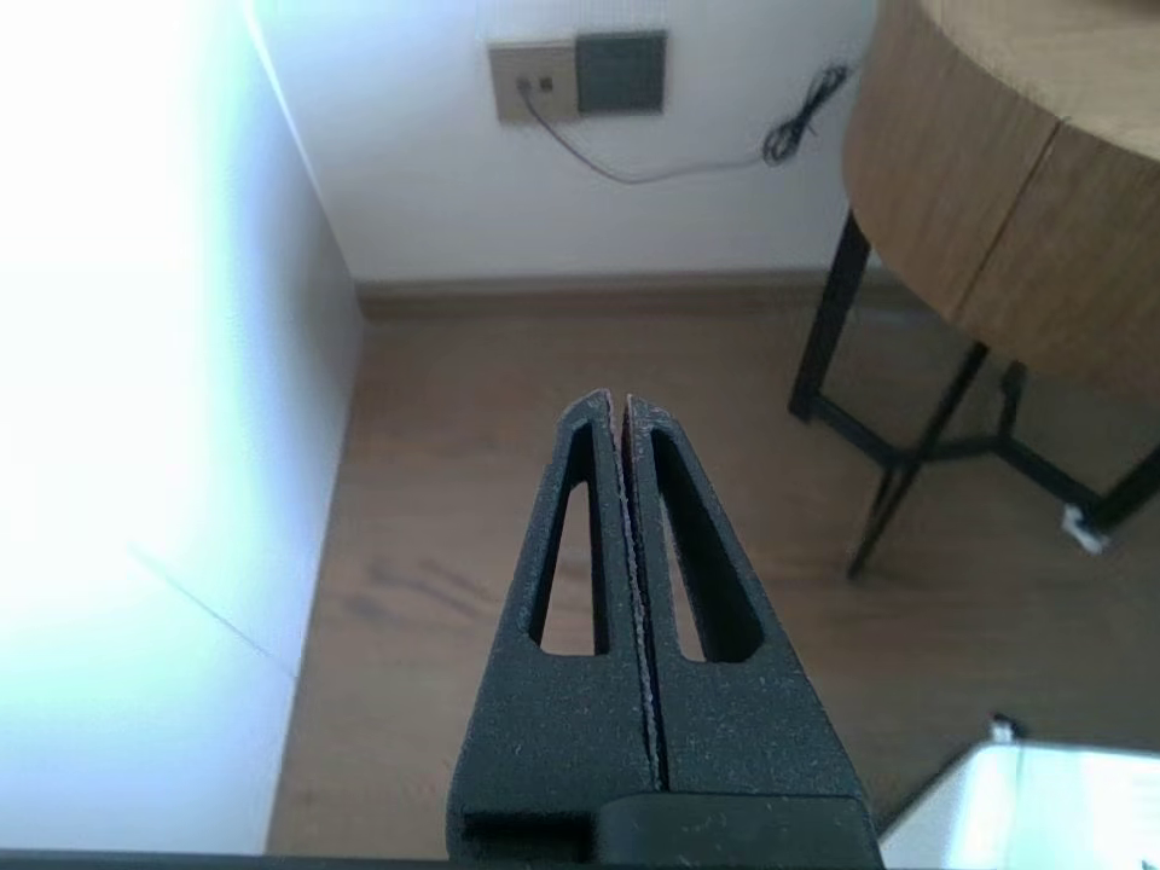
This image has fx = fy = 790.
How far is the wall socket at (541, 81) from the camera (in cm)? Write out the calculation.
Actual span ≈ 8.3 cm
Edge pixels: (493, 84), (577, 79)
Span in the image = √((577 − 493)² + (84 − 79)²) = 84 px
Distance = focal length × actual span ÷ span in the image = 790 × 8.3 ÷ 84 = 78.1 cm
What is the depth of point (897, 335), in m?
1.038
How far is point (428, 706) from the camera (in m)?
0.903
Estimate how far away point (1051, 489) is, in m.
0.878
